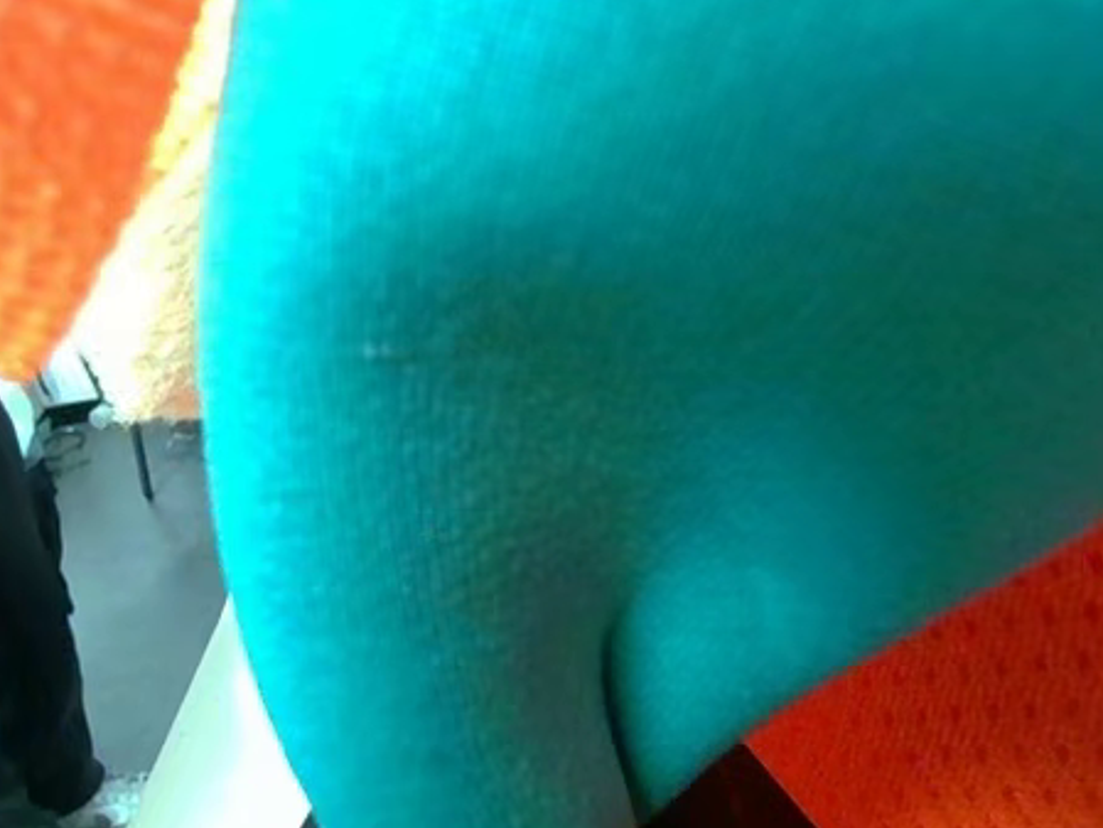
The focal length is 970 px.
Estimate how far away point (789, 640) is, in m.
0.060
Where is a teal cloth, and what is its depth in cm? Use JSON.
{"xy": [681, 320], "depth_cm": 5.2}
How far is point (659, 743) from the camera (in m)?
0.061
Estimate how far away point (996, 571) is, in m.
0.061
